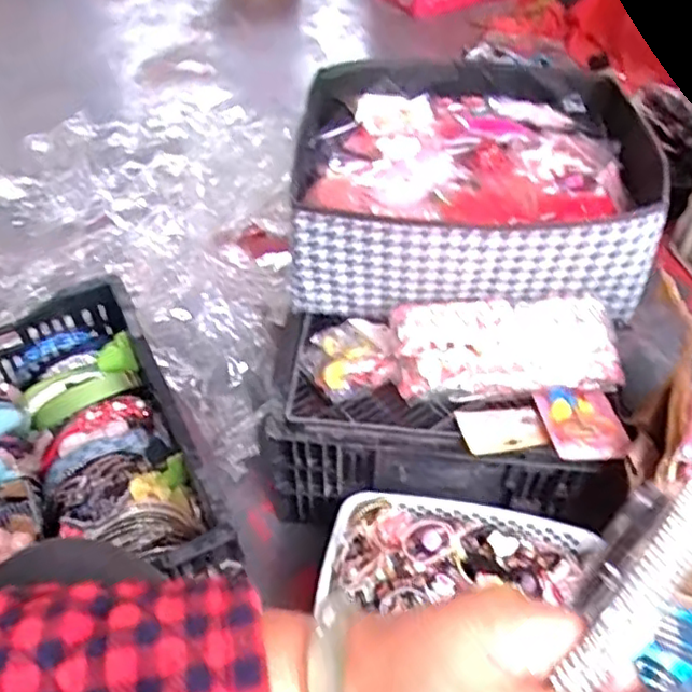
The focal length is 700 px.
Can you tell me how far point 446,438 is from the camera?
2.443ft

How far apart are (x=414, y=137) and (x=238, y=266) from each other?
42.3cm

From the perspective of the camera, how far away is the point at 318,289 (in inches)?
32.54

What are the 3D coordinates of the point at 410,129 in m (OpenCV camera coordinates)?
(0.076, -0.256, 0.833)

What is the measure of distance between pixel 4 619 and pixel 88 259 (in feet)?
2.869

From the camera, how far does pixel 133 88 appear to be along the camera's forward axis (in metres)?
1.616

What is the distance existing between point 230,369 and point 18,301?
481 millimetres

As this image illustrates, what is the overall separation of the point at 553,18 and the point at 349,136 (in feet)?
4.506

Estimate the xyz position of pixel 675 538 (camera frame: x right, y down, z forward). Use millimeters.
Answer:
(122, 71, 261)

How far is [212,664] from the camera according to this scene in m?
0.249

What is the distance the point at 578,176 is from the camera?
0.798 meters

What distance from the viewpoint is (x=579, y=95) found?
0.931 metres

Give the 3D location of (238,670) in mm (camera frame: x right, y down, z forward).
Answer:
(-38, 114, 246)

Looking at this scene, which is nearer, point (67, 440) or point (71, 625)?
point (71, 625)

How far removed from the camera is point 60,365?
84.5cm

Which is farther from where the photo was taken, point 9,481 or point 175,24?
point 175,24

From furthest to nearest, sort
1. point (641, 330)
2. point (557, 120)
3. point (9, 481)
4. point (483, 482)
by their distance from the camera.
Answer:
point (641, 330)
point (557, 120)
point (483, 482)
point (9, 481)

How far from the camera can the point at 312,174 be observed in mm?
846

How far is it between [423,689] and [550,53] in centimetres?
187.9

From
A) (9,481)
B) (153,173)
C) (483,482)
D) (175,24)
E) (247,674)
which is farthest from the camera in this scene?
(175,24)

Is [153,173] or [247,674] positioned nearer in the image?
[247,674]

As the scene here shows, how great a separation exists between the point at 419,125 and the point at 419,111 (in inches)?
0.82

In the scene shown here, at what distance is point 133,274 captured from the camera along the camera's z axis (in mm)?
1069
